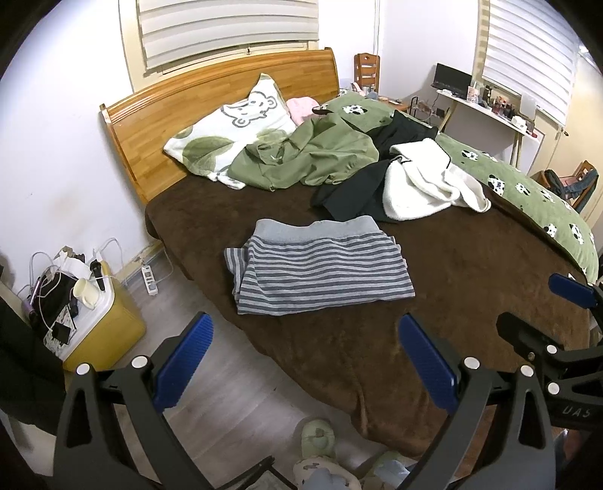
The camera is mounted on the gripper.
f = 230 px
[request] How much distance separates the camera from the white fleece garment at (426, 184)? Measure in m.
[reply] 0.728 meters
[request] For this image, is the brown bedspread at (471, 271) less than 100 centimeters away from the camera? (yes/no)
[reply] Yes
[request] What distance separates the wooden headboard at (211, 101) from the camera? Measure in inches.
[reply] 32.9 inches
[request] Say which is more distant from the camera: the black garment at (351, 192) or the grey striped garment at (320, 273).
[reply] The black garment
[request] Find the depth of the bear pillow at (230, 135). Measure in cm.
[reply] 90.0 centimeters
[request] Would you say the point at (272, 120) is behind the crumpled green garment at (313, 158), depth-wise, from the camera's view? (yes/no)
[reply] Yes
